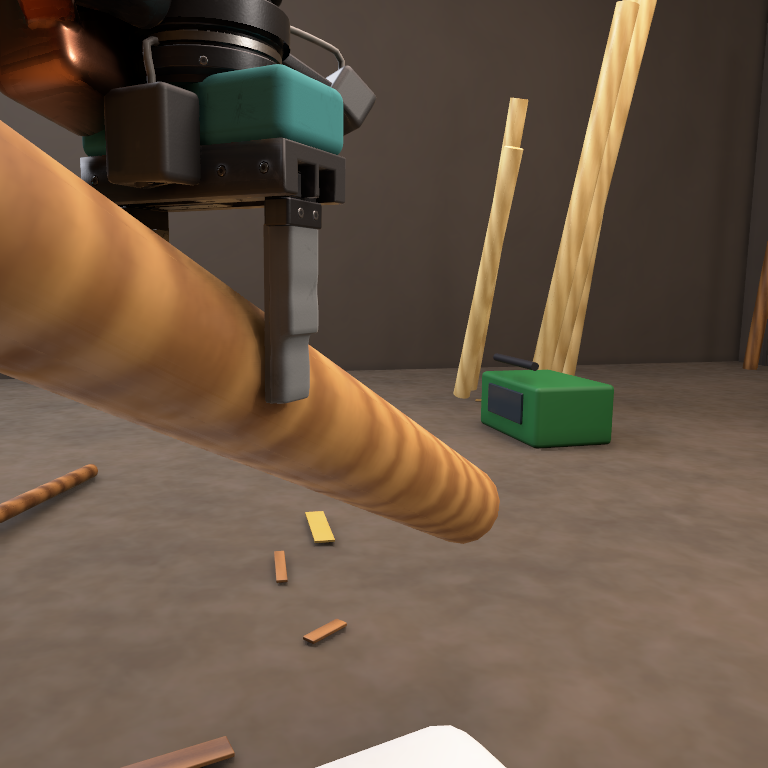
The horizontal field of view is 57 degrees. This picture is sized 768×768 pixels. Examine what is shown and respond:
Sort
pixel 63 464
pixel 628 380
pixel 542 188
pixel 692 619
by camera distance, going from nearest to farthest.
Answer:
pixel 692 619 → pixel 63 464 → pixel 628 380 → pixel 542 188

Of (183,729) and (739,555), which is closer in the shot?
(183,729)

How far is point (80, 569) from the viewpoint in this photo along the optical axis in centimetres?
90.0

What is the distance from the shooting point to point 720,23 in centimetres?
314.1

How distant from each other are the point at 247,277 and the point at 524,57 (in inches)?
57.34

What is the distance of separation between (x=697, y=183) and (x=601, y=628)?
2.979 metres

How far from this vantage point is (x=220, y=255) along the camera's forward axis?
8.811 ft

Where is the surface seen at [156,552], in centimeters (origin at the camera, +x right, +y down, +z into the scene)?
(-30.8, 22.8, 95.8)

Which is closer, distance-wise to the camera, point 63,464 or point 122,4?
point 122,4

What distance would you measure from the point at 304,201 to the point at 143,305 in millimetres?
86

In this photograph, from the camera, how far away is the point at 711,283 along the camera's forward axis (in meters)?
3.324

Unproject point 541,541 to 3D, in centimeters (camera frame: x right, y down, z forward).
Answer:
(22.6, 22.6, 101.7)

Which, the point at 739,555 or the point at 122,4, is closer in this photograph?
the point at 122,4

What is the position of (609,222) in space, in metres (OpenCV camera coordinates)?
(0.997, -0.714, 3.128)

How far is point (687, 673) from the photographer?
67.7 cm

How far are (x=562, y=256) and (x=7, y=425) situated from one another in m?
1.495

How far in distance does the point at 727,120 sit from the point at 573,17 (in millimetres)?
886

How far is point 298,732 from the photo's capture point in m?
0.582

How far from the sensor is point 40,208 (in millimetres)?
201

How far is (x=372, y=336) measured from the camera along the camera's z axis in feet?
9.510

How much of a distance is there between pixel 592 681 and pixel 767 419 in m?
1.569

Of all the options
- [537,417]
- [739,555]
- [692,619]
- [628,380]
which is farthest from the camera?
[628,380]

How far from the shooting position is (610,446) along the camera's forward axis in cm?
161.2
